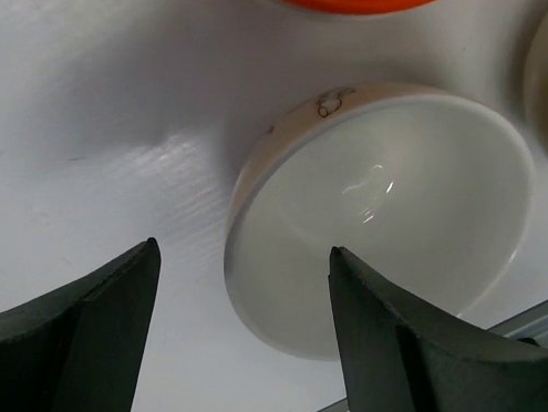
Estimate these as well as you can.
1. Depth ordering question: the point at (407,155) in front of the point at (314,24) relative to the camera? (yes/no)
No
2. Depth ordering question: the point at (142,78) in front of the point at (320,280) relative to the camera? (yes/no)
Yes
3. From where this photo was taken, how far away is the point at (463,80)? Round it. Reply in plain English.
That's 20 centimeters.
